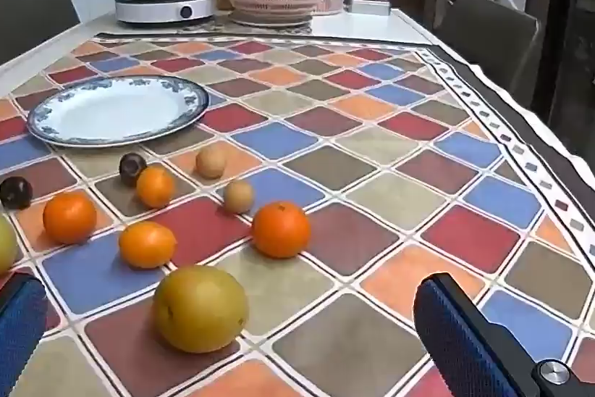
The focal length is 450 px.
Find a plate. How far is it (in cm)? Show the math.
Location: (109, 110)
Endpoints: (27, 119), (208, 101)
Apparent span = √((208 − 27)² + (119 − 101)²) = 182 px
Actual span ≈ 21.1 cm
Distance = focal length × actual span / apparent span = 450 × 21.1 / 182 = 52.2 cm
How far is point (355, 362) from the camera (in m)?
0.211
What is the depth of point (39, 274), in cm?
27.2
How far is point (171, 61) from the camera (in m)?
0.719
